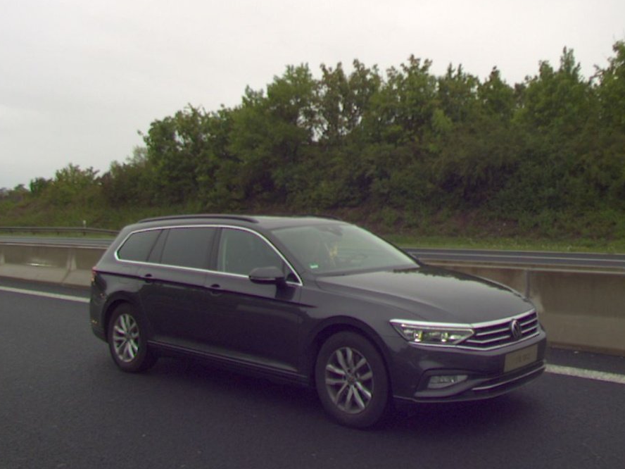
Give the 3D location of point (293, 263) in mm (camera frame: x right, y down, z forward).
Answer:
(-192, 293, 7365)

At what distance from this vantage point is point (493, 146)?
34.2 metres

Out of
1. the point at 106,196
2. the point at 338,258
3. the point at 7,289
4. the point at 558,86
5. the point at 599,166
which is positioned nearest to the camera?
the point at 338,258

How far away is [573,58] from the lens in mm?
35170

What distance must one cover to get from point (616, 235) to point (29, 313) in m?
24.9

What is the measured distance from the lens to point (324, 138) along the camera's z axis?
156 ft

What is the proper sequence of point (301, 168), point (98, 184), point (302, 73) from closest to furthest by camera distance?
point (301, 168) → point (302, 73) → point (98, 184)

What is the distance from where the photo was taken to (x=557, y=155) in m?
32.9

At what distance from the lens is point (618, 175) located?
1207 inches

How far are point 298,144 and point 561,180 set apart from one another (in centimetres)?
1973

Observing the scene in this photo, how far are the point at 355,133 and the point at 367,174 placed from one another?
14.7 ft

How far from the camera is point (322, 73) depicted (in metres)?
44.9

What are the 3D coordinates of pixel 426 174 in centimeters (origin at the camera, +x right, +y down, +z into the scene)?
(625, -322, 3798)

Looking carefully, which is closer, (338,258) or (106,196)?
(338,258)

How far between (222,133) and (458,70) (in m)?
17.9

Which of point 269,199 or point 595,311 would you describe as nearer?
point 595,311

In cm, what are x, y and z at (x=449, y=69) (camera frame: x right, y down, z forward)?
(832, -974, 4168)

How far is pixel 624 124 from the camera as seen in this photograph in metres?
32.7

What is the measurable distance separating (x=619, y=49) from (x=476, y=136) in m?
9.01

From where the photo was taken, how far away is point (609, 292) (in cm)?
713

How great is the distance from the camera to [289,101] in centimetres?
4628

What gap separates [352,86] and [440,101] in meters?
6.61

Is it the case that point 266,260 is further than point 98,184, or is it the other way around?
point 98,184
